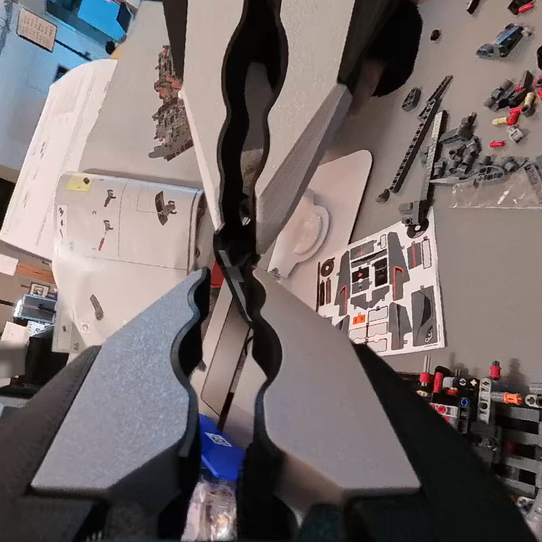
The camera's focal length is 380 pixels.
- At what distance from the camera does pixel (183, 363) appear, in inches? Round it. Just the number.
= 4
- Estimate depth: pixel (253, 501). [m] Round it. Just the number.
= 0.21
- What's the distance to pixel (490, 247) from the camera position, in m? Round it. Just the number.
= 0.35
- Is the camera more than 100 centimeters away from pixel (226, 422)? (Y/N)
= N
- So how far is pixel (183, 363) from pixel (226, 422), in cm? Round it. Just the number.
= 53
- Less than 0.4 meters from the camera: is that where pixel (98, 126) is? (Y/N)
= N
